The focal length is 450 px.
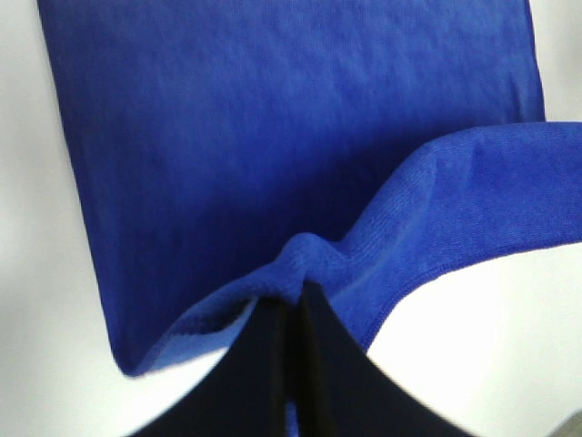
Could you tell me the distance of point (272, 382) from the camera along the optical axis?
7.3 cm

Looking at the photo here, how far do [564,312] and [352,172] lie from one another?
234mm

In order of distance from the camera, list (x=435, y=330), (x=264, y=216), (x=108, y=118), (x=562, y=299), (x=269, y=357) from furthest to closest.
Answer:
(x=562, y=299) > (x=435, y=330) > (x=264, y=216) > (x=108, y=118) > (x=269, y=357)

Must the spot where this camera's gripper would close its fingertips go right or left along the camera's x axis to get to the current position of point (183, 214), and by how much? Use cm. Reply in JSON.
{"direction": "left", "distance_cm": 4.9}

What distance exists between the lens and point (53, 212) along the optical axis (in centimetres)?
18.7

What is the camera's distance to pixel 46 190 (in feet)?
0.61

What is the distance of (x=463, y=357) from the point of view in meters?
0.30

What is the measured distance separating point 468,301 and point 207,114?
0.21 meters

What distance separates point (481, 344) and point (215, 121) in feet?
0.77

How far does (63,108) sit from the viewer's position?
7.41 inches

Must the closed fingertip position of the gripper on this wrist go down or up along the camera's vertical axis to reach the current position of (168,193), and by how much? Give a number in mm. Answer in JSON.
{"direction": "up", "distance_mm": 34}

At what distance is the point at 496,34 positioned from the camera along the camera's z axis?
1.034ft

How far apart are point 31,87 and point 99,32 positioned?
3.6 centimetres

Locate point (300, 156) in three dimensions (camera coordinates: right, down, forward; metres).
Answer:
(0.006, -0.023, 0.239)

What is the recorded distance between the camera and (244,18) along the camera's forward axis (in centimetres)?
22.5

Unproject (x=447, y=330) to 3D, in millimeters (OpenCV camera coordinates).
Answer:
(104, 86, 295)

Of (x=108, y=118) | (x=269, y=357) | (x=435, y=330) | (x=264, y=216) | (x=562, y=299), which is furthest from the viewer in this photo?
(x=562, y=299)

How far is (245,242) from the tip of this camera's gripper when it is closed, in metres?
0.10

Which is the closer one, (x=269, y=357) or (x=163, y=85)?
(x=269, y=357)

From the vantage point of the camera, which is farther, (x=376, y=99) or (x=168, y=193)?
(x=376, y=99)

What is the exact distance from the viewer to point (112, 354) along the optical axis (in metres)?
0.20

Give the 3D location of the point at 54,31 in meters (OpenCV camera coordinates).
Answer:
(-0.097, -0.069, 0.186)

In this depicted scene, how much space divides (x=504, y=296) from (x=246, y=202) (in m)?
0.21

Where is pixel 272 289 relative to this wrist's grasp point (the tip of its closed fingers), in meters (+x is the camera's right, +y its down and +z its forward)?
(-0.004, -0.009, -0.011)

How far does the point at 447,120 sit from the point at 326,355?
24.3cm

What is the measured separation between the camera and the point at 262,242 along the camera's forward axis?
22.7cm

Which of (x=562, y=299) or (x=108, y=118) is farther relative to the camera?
(x=562, y=299)
